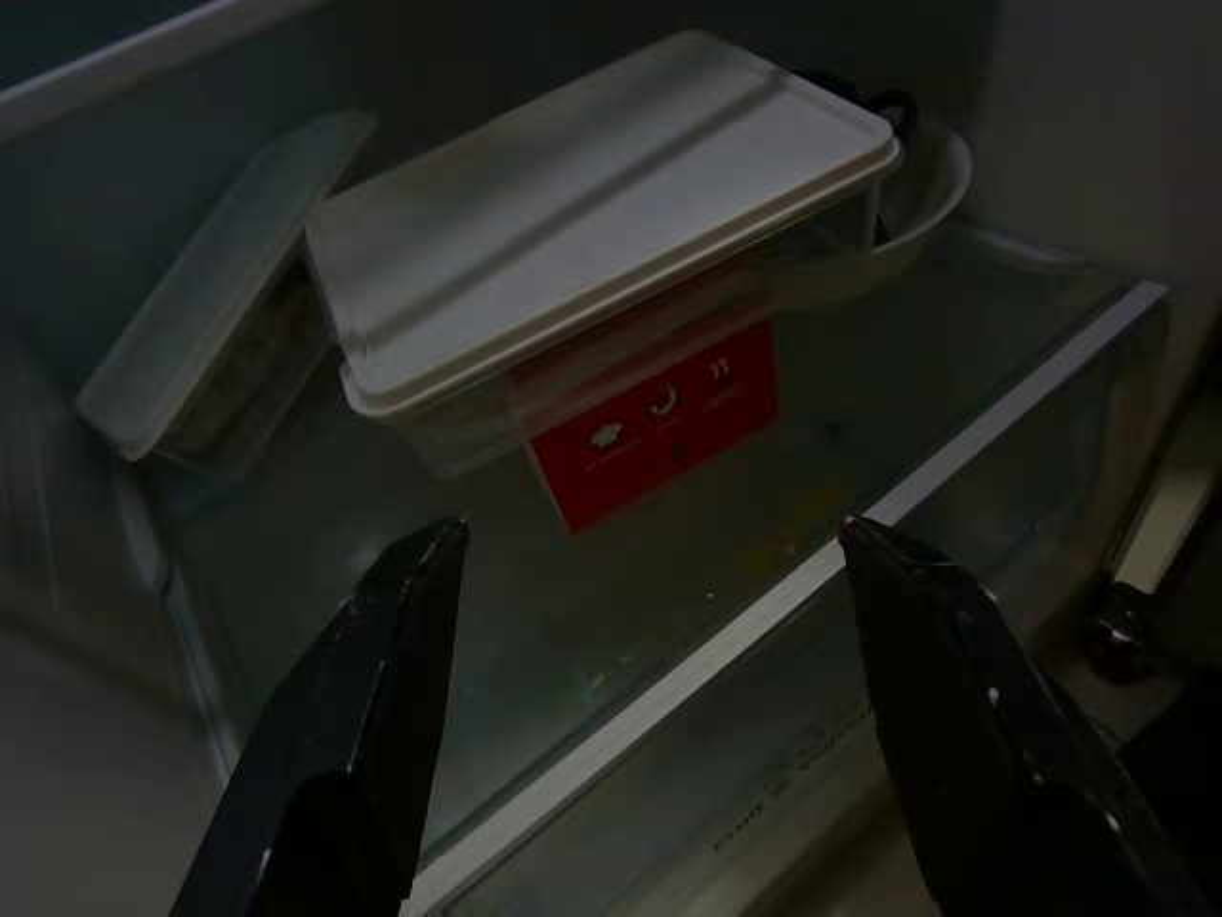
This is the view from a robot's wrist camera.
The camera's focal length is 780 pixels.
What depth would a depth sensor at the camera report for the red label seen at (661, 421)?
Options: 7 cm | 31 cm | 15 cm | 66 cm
31 cm
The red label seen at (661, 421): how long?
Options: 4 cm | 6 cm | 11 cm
11 cm
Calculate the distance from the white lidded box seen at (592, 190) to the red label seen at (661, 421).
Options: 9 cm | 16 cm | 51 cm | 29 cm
9 cm
